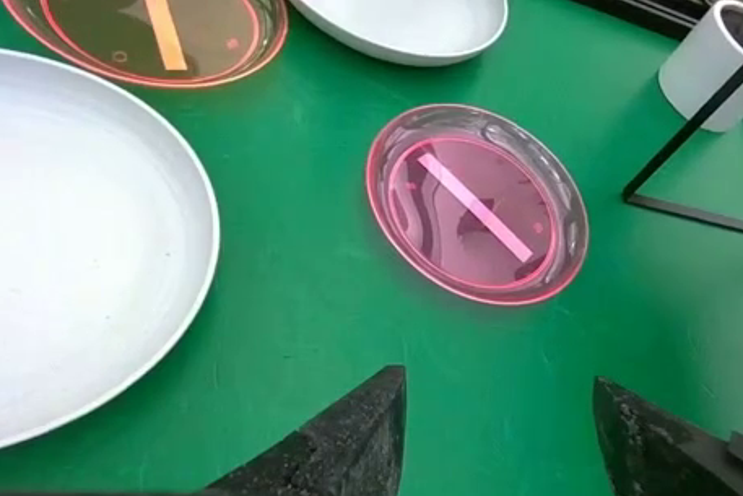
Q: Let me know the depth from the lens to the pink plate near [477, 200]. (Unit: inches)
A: 13.8 in
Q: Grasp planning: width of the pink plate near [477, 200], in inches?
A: 6.1 in
